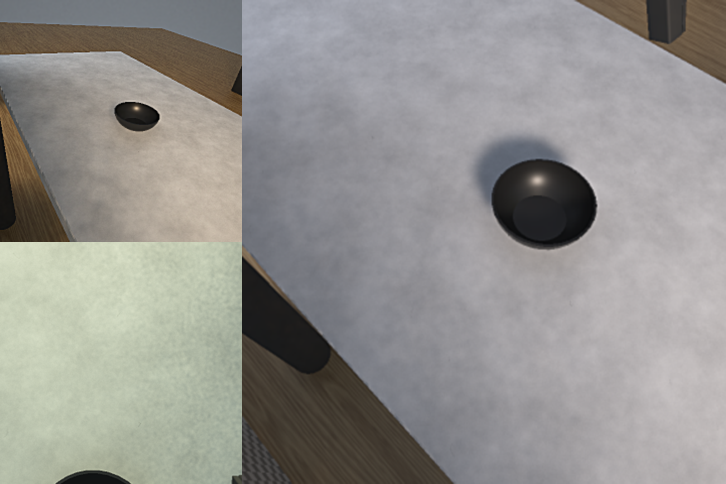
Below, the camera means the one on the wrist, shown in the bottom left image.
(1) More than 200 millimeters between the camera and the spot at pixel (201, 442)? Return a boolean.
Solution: True
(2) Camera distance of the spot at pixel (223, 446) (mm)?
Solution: ~449 millimeters
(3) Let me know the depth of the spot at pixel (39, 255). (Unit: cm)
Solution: ~48.0 centimeters
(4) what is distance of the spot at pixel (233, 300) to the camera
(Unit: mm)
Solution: ~466 millimeters
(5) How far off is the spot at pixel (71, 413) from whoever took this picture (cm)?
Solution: ~45.7 centimeters
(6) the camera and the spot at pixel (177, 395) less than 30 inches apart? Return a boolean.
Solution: True
